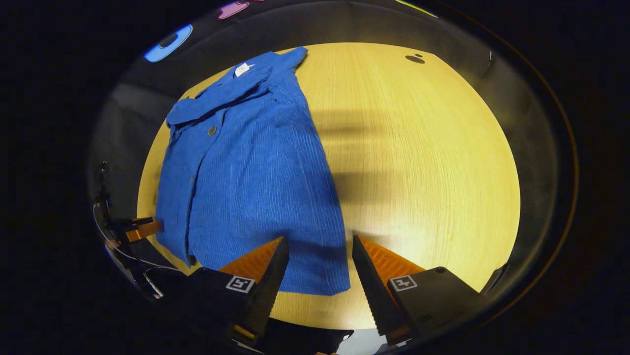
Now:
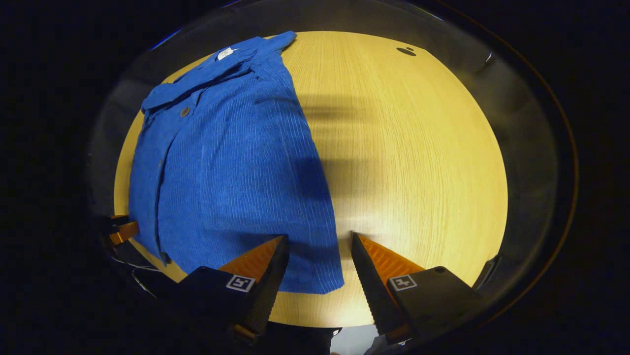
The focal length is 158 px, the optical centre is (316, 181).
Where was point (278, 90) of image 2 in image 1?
[295, 115]
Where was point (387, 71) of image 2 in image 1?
[397, 84]
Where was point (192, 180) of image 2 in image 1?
[222, 194]
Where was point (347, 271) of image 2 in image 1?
[353, 273]
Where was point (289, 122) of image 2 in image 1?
[306, 145]
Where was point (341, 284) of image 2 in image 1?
[348, 286]
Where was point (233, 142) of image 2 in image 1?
[258, 162]
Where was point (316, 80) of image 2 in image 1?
[330, 100]
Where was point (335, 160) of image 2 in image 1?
[348, 174]
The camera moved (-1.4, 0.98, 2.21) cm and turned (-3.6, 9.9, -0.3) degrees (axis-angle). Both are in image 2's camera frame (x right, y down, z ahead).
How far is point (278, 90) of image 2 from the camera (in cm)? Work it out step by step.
In image 1: (295, 115)
Lens distortion: too large to triangulate
Estimated depth ~ 15.7 cm
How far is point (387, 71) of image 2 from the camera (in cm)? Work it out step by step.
In image 1: (397, 84)
Lens distortion: too large to triangulate
Estimated depth ~ 18.8 cm
